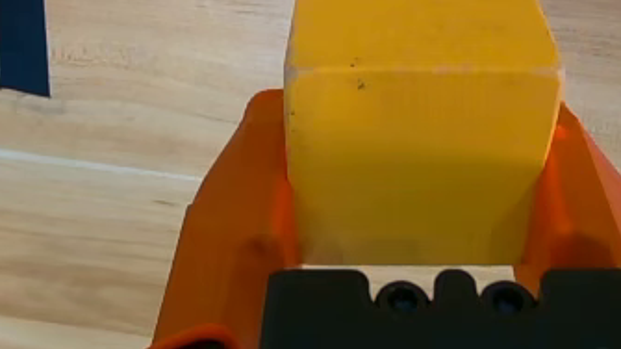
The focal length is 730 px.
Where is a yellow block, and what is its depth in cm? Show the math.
Position in the image: (423, 73)
Opposite edges: (286, 105), (558, 105)
Apparent size = 558 - 286 = 272 px
Physical size ≈ 3.9 cm
Distance from the camera = focal length · physical size / apparent size = 730 · 3.9 / 272 = 10.5 cm
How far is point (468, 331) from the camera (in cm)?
7.5
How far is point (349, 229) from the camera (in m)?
0.118
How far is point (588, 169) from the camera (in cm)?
11.1
